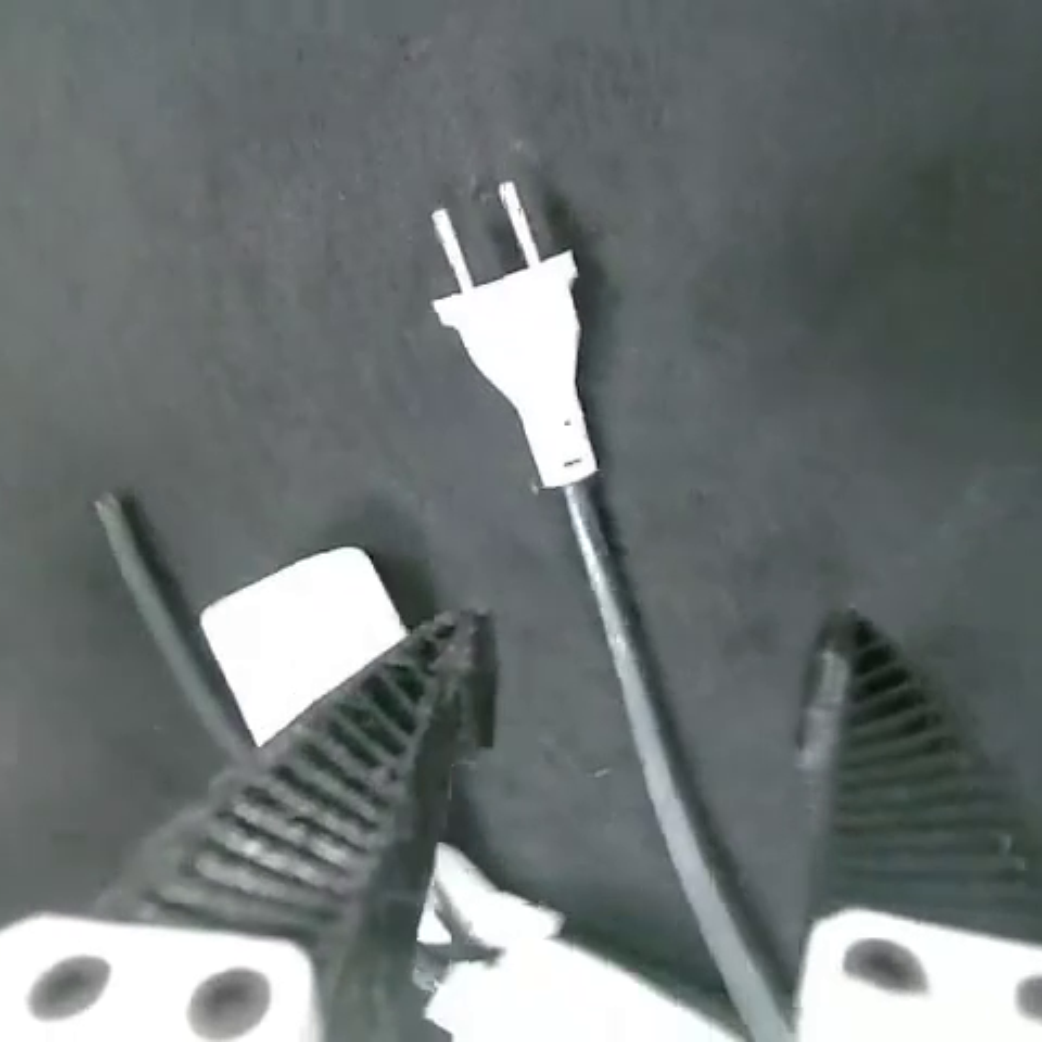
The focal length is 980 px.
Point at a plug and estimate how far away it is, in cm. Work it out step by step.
Pixel: (517, 320)
Opposite edges: (462, 342), (579, 330)
Size in pixels = √((579 - 462)² + (342 - 330)²) = 118 px
Physical size ≈ 2.0 cm
Distance from the camera = focal length · physical size / size in pixels = 980 · 2.0 / 118 = 16.6 cm
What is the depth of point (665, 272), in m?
0.17
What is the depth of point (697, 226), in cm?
16.4
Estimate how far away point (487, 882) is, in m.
0.20
